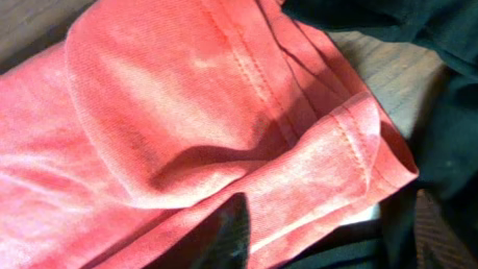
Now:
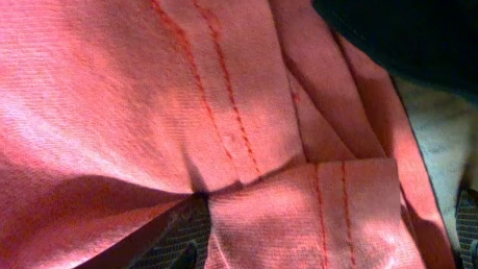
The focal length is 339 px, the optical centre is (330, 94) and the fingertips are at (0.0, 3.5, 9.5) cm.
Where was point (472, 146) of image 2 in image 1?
[387, 67]
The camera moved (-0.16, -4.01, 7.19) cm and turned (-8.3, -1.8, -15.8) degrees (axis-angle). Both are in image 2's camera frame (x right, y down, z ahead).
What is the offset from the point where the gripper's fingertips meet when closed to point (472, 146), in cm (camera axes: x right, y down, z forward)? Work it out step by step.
In image 1: (387, 67)
Lens distortion: small
With the camera's turn undone = (387, 67) rotated by (8.3, 1.8, 15.8) degrees = (411, 36)
Disparity in y = 36 - 146 = -110 px
Pixels from centre = 36 - 94 = -58 px
Depth = (focal length · move down - pixels from centre · move ahead) / disparity = (339 · (-4.01) - (-58) · 7.19) / (-110) = (-1359.39 - (-417.02)) / (-110) = -942.37 / (-110) = 8.6 cm
Right of the camera = (x - centre x) · depth / focal length = (472 - 330) · 8.6 / 339 = 3.6 cm
Down from the camera = (y - centre y) · depth / focal length = (146 - 94) · 8.6 / 339 = 1.3 cm
Offset = (right, down, depth) - fingertips = (3.6, 1.3, 8.6) - (0.0, 3.5, 9.5) = (3.6, -2.2, -0.9) cm
Between the fingers? no
